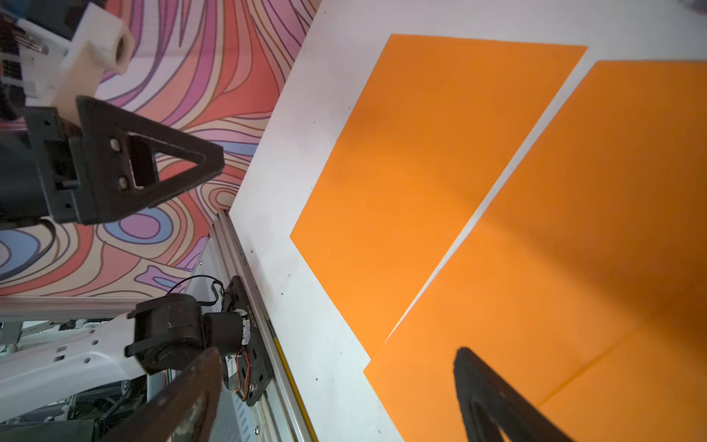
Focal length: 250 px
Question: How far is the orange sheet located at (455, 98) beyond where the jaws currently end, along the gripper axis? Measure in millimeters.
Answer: About 205 mm

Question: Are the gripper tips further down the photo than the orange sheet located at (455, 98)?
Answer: Yes

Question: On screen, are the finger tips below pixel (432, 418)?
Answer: No

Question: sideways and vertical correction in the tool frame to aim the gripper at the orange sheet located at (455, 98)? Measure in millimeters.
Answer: Right by 109 mm, up by 79 mm

